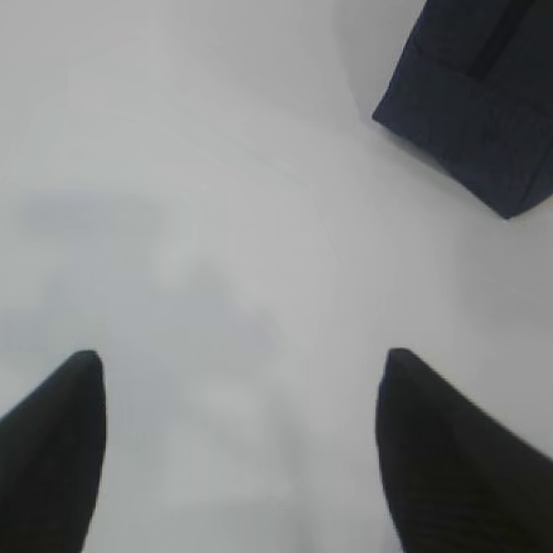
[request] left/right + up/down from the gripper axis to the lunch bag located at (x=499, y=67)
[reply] Shift 149mm right and 32mm up.
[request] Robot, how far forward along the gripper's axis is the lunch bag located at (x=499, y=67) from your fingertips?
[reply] It's 262mm.
